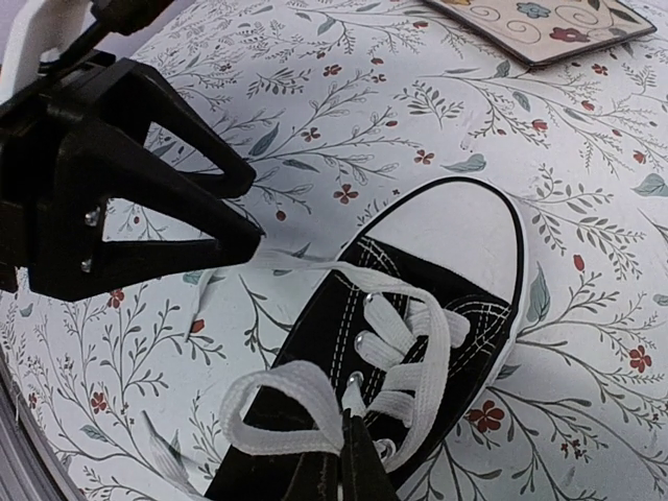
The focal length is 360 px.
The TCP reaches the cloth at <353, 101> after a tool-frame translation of 13 millimetres to the right, 79 millimetres up and 214 millimetres forward.
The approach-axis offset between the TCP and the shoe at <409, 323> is 39 millimetres.
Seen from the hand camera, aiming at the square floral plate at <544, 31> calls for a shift up.
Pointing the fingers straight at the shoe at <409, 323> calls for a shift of 26 millimetres to the right and 10 millimetres up.
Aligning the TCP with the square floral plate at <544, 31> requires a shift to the right.
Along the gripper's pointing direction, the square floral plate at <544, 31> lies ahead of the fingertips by 233 millimetres.
